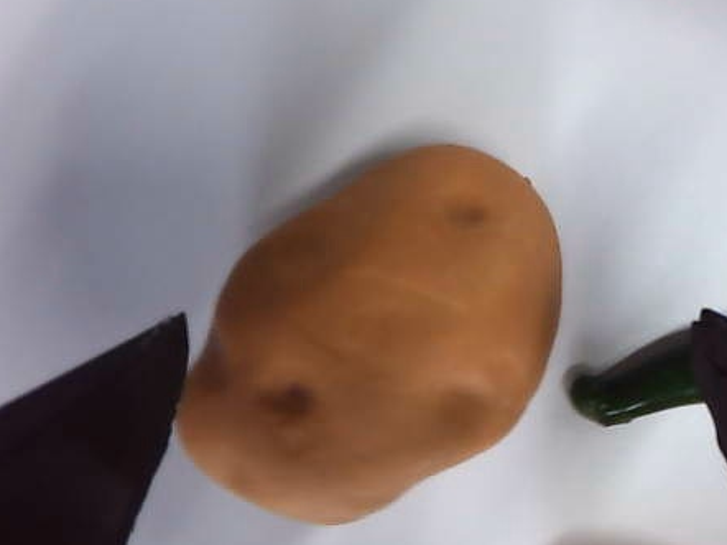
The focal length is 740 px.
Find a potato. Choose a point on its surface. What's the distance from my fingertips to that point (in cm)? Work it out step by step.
Where the fingertips would meet: pixel (443, 338), depth: about 13.3 cm
Potato: pixel (374, 331), depth: about 14.2 cm
Ahead = object depth - fingertip depth = 14.2 - 13.3 = 0.9 cm
Right of the fingertips: about -1.3 cm
Down from the fingertips: about 0.1 cm
Total distance = sqrt(ahead^2 + right^2 + down^2) = sqrt(0.9^2 + (-1.3)^2 + 0.1^2) = 1.6 cm
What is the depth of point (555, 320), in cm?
16.5
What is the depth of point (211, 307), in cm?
20.8
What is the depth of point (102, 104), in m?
0.211
